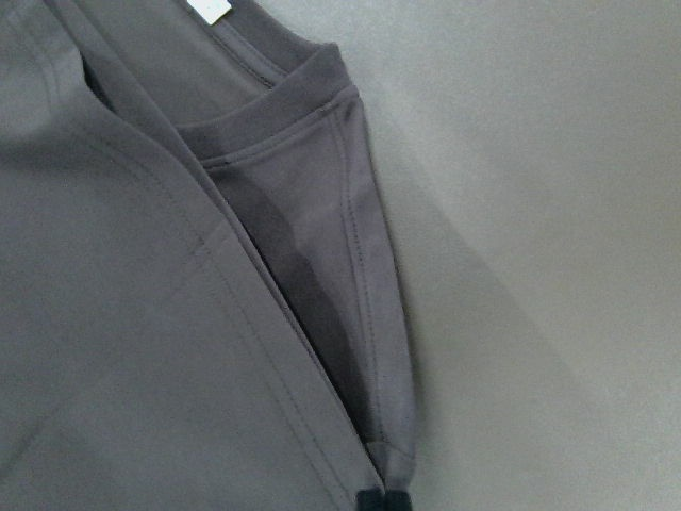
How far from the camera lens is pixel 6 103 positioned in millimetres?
231

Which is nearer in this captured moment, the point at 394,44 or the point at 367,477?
the point at 367,477

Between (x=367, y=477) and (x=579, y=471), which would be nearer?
(x=367, y=477)

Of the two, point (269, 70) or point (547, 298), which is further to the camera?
point (269, 70)

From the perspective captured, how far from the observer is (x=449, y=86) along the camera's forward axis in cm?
19.4

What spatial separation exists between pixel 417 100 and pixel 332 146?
0.128ft

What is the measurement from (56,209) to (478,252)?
0.611 ft

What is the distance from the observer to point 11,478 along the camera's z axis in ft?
0.68

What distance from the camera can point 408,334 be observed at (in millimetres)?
198

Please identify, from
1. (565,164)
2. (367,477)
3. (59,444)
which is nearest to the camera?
(367,477)

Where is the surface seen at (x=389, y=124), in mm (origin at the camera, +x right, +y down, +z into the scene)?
(19, -52, 198)

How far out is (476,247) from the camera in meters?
0.19

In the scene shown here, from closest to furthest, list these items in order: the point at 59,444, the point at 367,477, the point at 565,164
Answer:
1. the point at 367,477
2. the point at 565,164
3. the point at 59,444

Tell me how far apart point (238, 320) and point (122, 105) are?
115 millimetres

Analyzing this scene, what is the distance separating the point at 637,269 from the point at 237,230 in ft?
0.52

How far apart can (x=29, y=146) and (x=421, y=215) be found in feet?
0.58

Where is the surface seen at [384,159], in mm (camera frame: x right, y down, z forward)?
(17, -38, 199)

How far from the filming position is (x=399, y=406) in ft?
0.57

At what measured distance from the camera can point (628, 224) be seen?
18.3 centimetres

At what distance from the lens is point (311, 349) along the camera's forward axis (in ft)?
0.63

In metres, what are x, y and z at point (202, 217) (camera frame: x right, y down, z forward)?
(-0.060, -0.016, 0.211)

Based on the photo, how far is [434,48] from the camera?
194 millimetres

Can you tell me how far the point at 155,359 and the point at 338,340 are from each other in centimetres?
7.7
